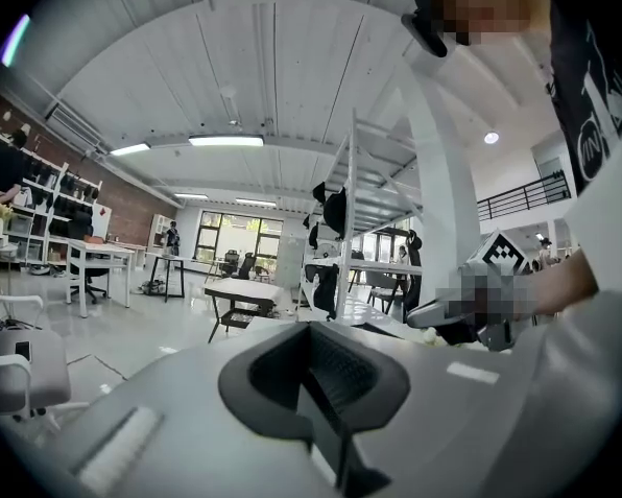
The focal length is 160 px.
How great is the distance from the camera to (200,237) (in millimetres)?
4263

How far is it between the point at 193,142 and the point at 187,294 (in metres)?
2.782

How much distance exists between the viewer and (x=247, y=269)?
12.364 feet

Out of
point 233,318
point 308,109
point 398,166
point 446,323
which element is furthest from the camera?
point 308,109

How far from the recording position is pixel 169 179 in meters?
3.511

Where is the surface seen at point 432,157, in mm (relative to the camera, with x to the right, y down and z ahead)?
(709, -531, 703)

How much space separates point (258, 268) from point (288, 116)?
13.254ft

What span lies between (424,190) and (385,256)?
5.008 metres

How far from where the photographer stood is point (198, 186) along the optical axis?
3725mm

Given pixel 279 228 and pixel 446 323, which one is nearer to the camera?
pixel 446 323

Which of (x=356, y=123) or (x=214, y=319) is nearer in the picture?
(x=356, y=123)

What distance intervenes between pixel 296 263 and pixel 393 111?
4.393 meters

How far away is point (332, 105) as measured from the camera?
1.583m

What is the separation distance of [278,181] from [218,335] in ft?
11.532

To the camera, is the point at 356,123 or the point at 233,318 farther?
the point at 233,318

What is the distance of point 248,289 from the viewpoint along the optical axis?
144.7 centimetres

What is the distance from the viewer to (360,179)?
1.479m

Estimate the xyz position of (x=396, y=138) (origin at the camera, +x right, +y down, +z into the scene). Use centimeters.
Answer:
(62.1, -80.2, 92.0)

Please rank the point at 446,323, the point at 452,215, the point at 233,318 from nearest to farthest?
the point at 446,323, the point at 452,215, the point at 233,318

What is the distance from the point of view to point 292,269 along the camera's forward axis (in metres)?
4.911

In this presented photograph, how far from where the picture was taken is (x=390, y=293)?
1600 millimetres

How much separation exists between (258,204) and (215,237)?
5.491ft

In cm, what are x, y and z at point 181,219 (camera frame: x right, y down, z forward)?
(-417.2, -92.7, 415.4)
